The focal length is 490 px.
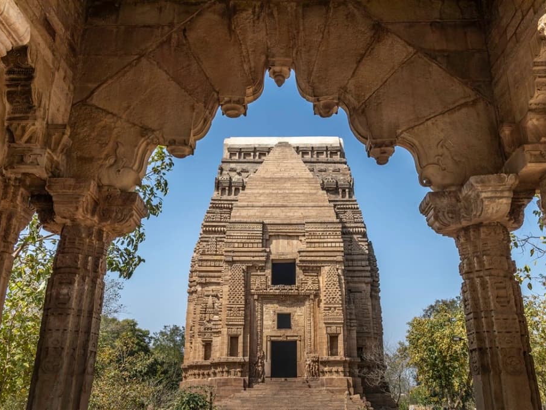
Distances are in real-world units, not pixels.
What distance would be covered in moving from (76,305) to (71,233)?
648 mm

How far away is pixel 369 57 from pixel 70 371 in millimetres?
3899

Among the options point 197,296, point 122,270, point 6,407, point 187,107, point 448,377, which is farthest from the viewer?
point 197,296

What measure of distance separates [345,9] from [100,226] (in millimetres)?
3142

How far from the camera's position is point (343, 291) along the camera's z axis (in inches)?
836

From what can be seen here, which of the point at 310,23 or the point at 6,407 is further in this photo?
the point at 6,407

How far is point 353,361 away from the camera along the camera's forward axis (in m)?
20.1

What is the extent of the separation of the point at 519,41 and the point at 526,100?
0.52 metres

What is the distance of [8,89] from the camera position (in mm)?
4000

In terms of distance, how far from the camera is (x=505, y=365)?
3.90 metres

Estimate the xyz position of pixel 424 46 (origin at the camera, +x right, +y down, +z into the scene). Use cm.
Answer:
(147, -153, 471)

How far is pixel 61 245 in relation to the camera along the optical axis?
442 centimetres

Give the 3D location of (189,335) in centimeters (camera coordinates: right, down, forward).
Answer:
(-377, 591, 2212)

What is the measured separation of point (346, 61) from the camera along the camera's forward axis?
4744mm

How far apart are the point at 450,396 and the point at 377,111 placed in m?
14.3

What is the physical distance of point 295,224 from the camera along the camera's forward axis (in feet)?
74.9

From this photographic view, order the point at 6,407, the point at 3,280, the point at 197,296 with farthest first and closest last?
the point at 197,296 > the point at 6,407 > the point at 3,280

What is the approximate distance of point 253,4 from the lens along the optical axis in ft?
15.7

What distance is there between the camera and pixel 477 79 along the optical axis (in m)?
4.64

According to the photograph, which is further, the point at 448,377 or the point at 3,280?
the point at 448,377

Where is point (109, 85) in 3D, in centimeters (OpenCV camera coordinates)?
(-158, -115, 472)

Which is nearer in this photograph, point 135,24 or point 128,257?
point 135,24

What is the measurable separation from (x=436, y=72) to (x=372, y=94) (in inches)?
24.9
